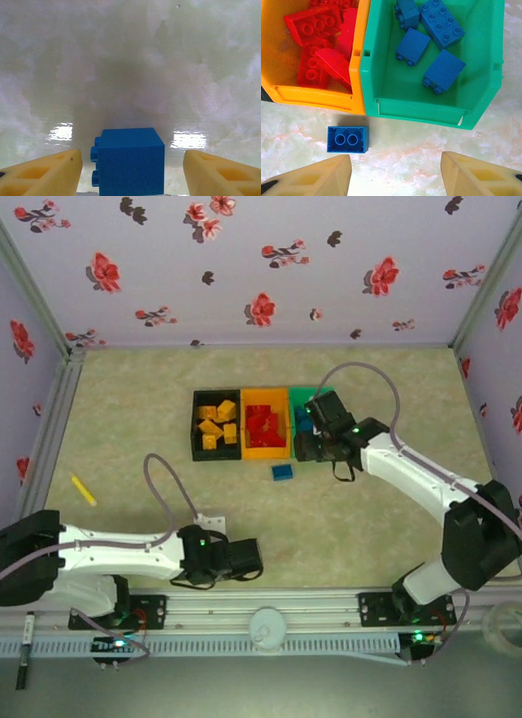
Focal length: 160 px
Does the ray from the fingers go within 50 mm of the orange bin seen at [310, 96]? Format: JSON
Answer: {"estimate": false}
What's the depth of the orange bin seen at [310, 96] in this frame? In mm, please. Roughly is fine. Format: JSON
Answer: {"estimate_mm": 185}
